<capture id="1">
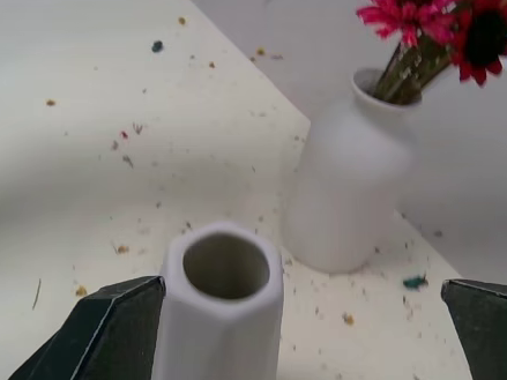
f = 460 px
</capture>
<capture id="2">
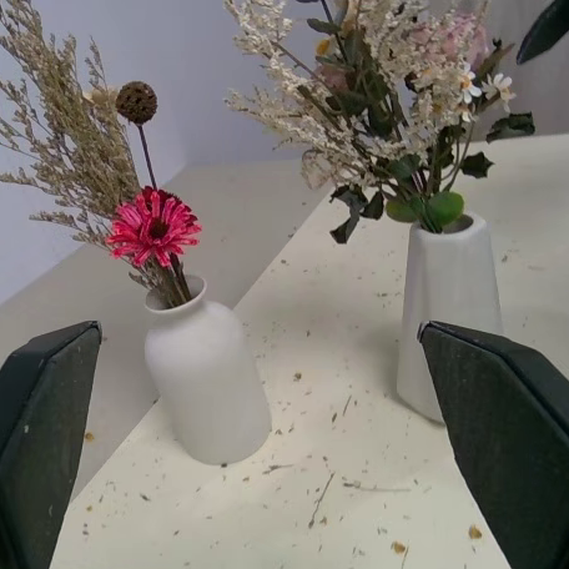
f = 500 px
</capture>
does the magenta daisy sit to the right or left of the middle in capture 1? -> Right
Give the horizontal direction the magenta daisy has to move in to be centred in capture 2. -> Right
